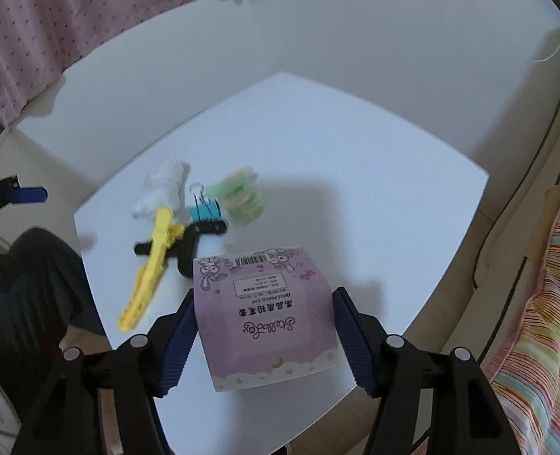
Find the depth of point (405, 422). I need it in millimetres. Digits only.

41

closer to camera: point (211, 33) or point (131, 44)?

point (131, 44)

If you measured from the camera, would point (77, 265) or point (254, 359) be closer?

point (254, 359)

Checking: how far is point (401, 284) from my camera right now, in millimetres? Digits only.

161

